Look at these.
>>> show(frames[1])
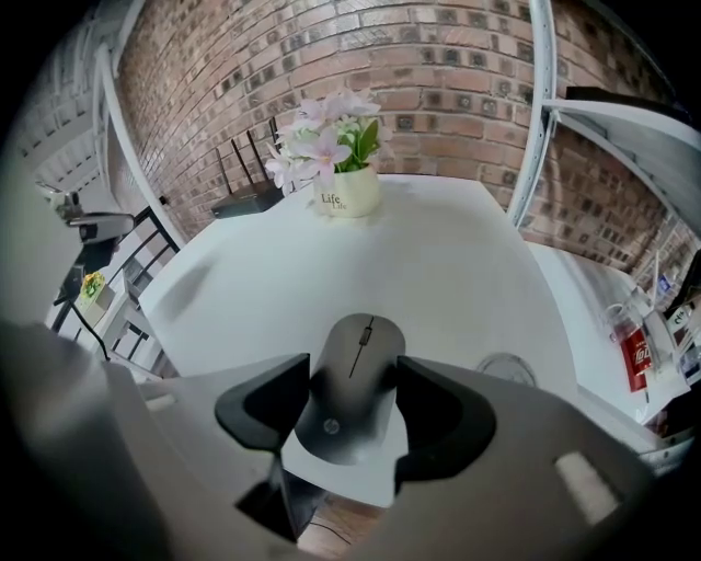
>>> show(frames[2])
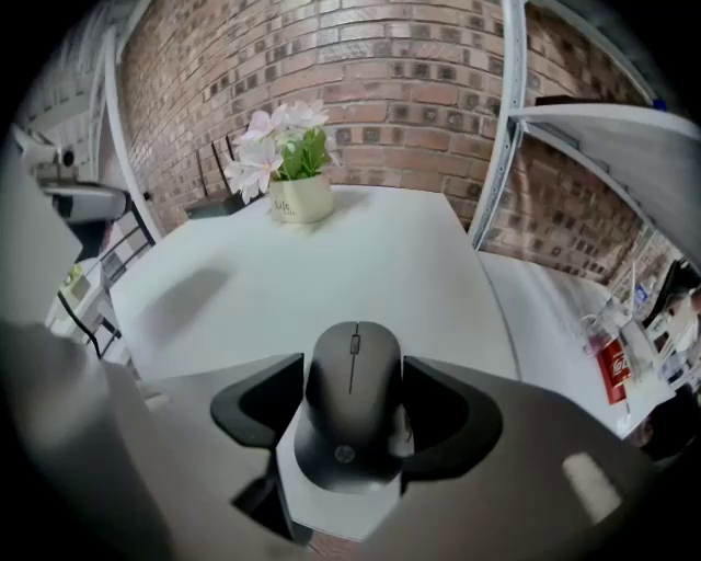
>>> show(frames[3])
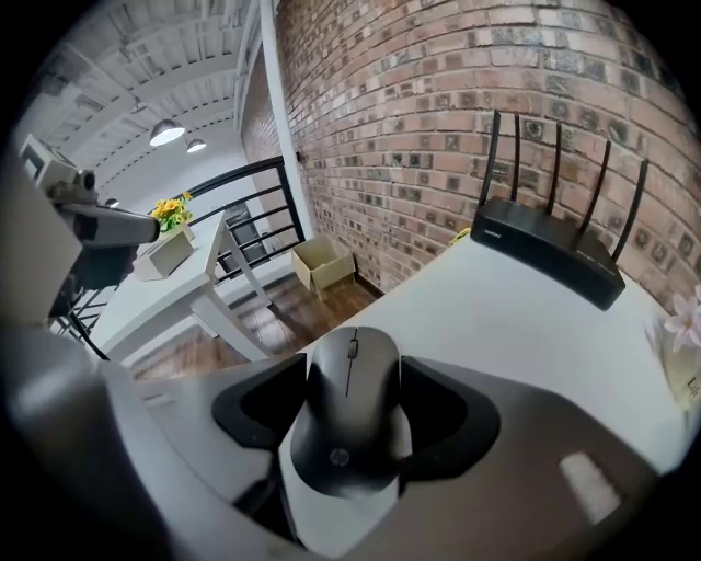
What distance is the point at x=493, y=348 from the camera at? Roughly 10.6 centimeters
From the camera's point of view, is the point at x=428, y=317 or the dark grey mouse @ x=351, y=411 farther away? The point at x=428, y=317
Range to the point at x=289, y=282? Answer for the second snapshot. Roughly 18.2 centimeters
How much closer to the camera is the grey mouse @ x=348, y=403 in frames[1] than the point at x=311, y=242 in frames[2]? 16.4 centimeters
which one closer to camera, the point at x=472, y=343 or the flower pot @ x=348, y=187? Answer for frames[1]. The point at x=472, y=343
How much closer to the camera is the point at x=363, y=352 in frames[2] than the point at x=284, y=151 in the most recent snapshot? 83.7 centimeters
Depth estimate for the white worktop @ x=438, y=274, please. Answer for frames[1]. Roughly 17.5 centimeters
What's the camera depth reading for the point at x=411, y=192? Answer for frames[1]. Roughly 33.7 centimeters
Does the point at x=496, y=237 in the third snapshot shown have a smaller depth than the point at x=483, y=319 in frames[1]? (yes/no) No
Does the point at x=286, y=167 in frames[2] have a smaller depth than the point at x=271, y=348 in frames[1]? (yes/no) No
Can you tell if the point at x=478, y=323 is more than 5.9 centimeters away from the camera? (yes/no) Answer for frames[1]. Yes
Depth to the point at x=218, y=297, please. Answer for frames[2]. Roughly 16.8 centimeters
